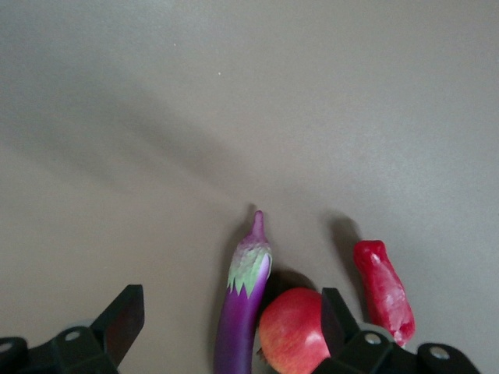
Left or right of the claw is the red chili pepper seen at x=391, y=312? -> Right.
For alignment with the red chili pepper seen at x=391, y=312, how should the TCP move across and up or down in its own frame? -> Right: 13.7 cm / down: 5.9 cm.
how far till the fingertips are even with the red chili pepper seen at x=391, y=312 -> 10.6 cm.
